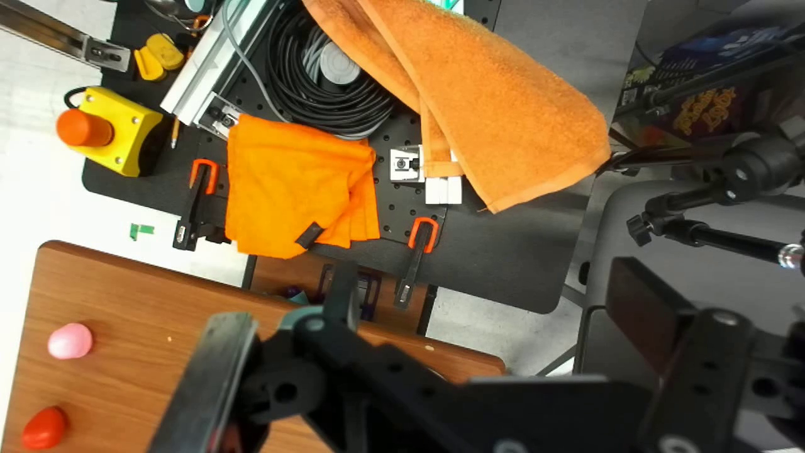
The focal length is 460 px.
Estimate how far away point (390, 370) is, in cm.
9.0
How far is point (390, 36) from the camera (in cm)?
42.8
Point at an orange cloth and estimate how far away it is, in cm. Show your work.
Location: (300, 170)
Edge pixels: (230, 185), (374, 188)
Apparent span = √((374 - 230)² + (188 - 185)²) = 144 px
Physical span ≈ 16.5 cm
Depth = focal length × physical span / apparent span = 460 × 16.5 / 144 = 52.7 cm
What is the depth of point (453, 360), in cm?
55.5
